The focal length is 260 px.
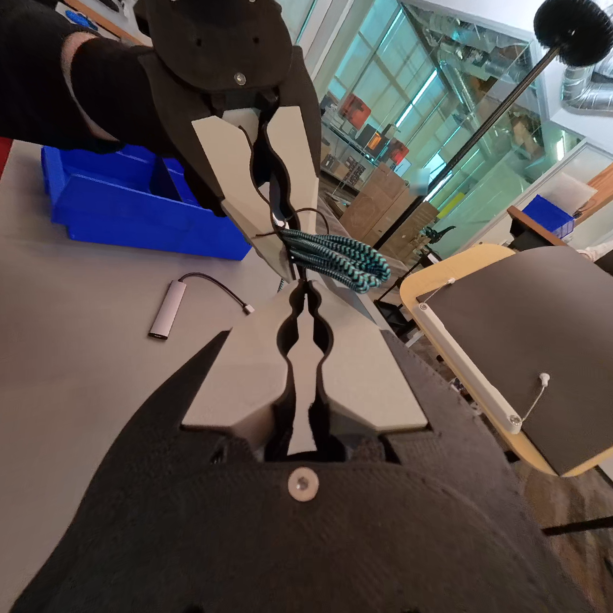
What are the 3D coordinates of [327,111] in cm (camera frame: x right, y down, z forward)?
(38.9, -357.9, 471.5)

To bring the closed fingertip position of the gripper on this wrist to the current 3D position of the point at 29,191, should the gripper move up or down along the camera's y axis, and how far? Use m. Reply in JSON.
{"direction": "up", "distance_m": 0.143}

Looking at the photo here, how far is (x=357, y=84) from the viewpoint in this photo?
4.742 metres

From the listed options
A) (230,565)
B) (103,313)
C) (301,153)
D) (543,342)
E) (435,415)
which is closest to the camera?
(230,565)

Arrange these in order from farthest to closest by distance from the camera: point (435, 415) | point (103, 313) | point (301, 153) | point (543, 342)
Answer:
point (543, 342), point (103, 313), point (301, 153), point (435, 415)

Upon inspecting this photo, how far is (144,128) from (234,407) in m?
0.221

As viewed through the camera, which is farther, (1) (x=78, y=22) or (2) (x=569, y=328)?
(1) (x=78, y=22)

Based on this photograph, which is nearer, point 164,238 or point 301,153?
point 301,153

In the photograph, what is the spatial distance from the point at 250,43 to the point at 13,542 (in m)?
0.339

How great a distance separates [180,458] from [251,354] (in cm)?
3.4

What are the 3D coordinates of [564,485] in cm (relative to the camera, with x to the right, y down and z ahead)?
(236.9, 164.2, 236.3)

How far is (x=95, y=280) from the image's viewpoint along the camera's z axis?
0.322m

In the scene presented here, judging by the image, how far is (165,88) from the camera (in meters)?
0.129

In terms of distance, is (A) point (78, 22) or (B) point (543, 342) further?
(A) point (78, 22)

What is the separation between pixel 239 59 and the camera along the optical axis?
0.136m

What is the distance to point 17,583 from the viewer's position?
160mm

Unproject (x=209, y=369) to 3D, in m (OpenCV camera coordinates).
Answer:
(-0.030, 0.019, 0.078)

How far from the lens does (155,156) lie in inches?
18.51

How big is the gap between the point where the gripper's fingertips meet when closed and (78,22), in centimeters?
159.4

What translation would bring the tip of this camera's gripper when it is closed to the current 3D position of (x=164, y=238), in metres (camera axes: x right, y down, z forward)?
(-0.222, -0.091, 0.249)

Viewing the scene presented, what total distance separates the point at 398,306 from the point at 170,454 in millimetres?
2653

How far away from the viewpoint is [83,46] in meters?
0.169

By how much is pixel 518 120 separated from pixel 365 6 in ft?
9.561

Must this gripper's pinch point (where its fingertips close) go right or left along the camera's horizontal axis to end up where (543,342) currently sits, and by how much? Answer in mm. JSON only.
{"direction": "right", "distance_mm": 358}

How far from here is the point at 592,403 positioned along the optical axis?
1.117 feet

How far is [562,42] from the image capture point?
131.0cm

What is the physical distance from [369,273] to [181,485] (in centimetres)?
8.8
